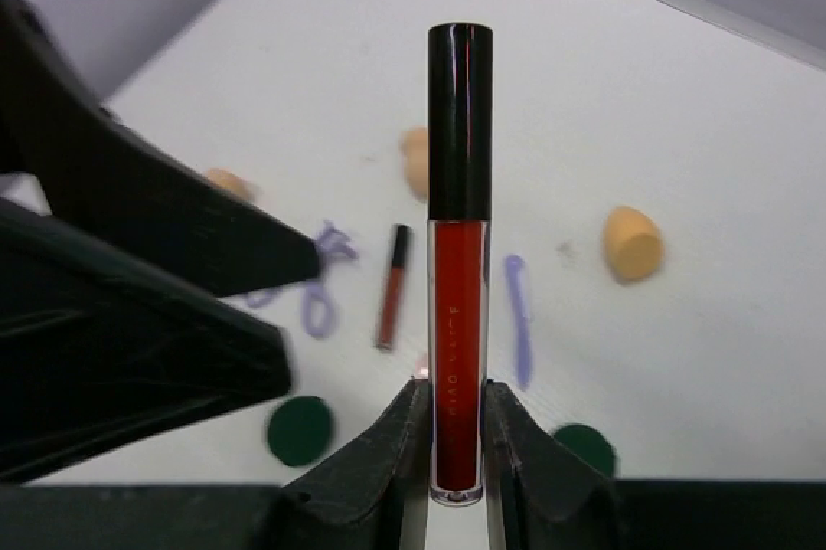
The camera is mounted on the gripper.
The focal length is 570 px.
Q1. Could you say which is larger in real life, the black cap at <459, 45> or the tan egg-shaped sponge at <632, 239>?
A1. tan egg-shaped sponge

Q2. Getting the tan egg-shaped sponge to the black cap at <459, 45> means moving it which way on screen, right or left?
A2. left

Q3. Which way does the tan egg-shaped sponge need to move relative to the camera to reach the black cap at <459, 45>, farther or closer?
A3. closer

